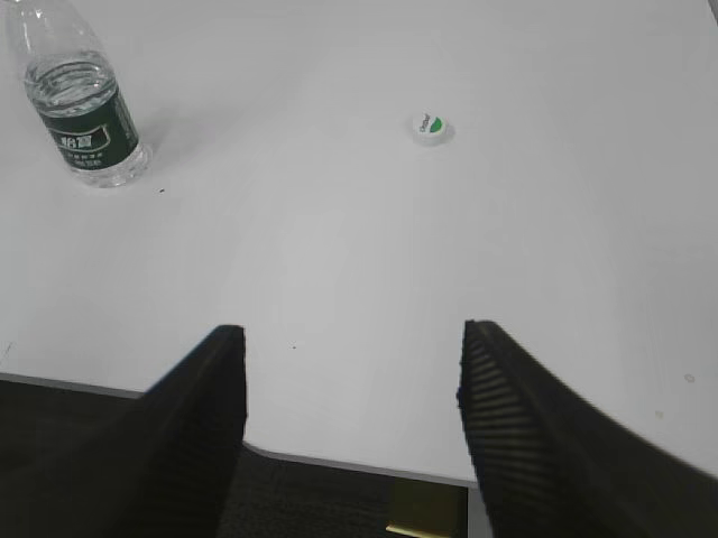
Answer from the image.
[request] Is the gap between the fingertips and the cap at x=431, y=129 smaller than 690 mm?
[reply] yes
